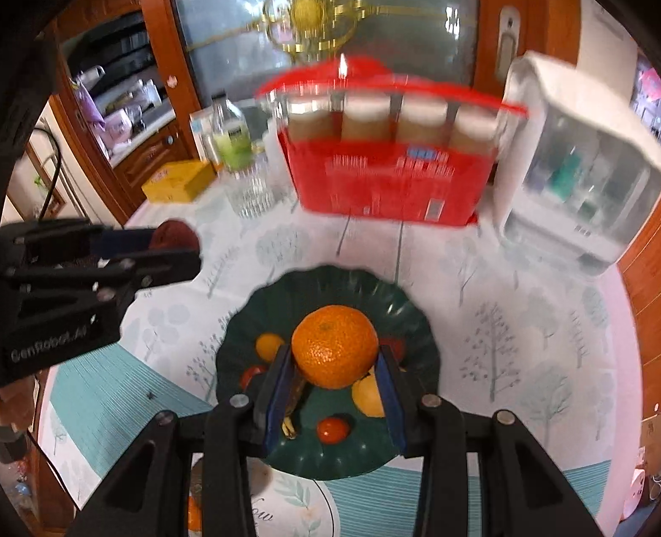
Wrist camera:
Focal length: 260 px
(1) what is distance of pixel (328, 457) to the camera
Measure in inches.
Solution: 7.9
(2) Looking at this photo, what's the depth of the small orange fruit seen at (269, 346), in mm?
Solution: 256
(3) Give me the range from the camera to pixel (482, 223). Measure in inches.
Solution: 14.8
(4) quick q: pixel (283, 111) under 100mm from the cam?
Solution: No.
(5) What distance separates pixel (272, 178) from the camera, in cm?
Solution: 43.4
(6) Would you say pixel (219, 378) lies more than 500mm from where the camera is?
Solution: No.
